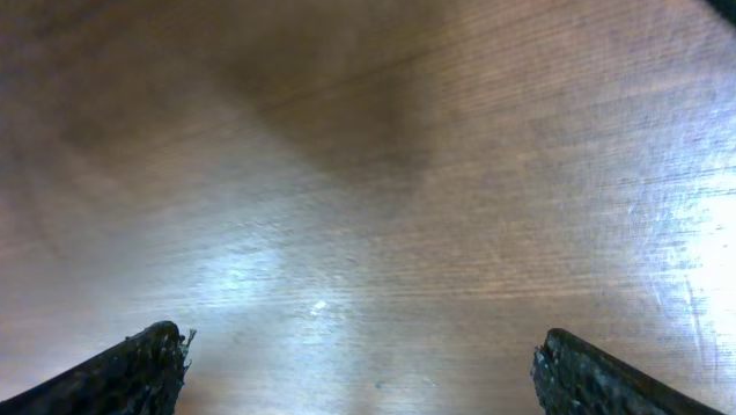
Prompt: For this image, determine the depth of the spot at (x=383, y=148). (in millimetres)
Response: 161 mm

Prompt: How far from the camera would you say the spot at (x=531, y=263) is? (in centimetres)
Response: 15.9 cm

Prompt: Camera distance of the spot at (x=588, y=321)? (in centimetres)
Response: 16.1 cm

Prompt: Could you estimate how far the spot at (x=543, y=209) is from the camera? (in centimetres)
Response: 14.8 cm

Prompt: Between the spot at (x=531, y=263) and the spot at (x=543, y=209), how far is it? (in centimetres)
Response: 2.5 cm

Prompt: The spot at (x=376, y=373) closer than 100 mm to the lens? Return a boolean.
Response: false

